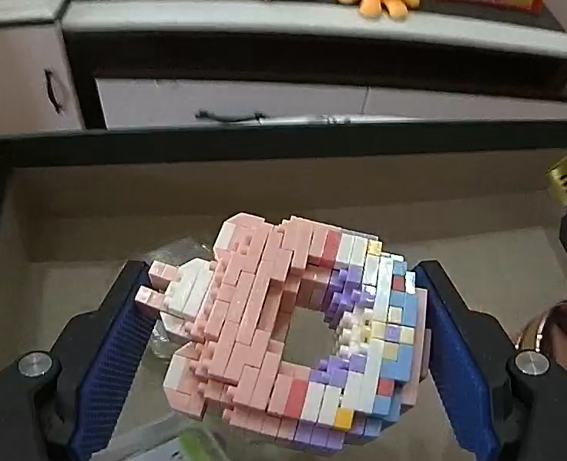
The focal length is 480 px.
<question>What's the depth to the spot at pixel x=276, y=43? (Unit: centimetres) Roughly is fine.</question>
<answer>88 centimetres</answer>
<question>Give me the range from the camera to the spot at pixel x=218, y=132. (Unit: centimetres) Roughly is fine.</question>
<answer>18 centimetres</answer>
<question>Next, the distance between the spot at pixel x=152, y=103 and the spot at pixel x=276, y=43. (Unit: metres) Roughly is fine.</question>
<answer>0.31 metres</answer>
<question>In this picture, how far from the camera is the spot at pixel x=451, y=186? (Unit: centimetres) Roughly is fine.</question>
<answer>22 centimetres</answer>
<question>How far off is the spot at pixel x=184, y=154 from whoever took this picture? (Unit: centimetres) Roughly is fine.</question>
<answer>18 centimetres</answer>
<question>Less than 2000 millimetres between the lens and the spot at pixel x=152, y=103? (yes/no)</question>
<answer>Yes</answer>
